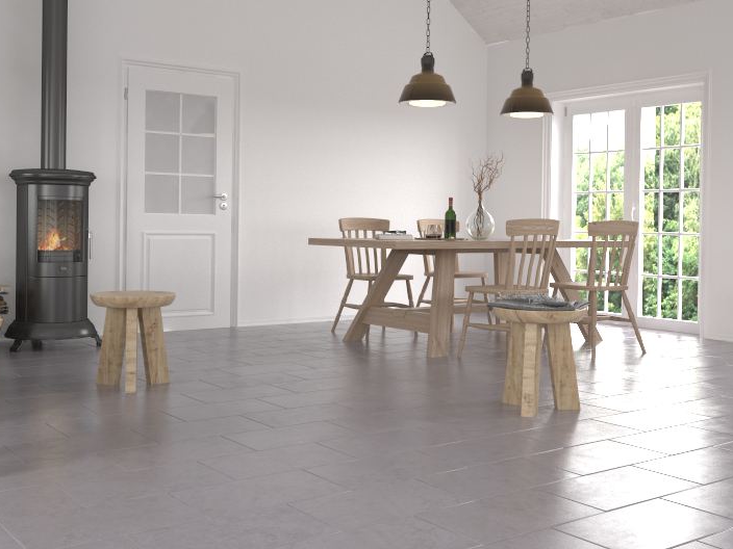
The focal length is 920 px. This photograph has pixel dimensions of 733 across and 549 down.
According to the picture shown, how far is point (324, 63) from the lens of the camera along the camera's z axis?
25.9ft

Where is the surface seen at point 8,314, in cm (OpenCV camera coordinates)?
(-249, 28, 647)

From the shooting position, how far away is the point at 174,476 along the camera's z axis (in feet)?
10.3

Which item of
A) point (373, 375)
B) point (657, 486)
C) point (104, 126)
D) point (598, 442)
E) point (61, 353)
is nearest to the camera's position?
point (657, 486)

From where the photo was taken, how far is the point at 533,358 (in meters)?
4.17

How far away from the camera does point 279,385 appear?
4882 millimetres

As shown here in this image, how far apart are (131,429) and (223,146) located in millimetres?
3938

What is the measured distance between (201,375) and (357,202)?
338 cm

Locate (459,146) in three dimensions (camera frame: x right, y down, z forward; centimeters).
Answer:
(90, -124, 887)

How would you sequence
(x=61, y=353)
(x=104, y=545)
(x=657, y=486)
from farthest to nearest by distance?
(x=61, y=353), (x=657, y=486), (x=104, y=545)

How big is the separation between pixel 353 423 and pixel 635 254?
4.67 metres

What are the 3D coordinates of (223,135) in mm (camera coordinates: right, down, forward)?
(-1148, -1116, 7371)

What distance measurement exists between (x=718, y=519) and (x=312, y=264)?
5466 millimetres

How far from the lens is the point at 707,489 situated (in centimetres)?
306

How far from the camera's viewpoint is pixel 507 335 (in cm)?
622

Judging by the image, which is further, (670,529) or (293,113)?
(293,113)

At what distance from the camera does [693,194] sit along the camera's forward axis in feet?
24.5

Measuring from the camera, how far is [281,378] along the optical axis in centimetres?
508

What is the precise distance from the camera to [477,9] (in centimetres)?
861

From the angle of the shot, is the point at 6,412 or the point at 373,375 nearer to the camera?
the point at 6,412

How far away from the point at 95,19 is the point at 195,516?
4.97m

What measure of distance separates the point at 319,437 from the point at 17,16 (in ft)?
13.9

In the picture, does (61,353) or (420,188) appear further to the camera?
(420,188)
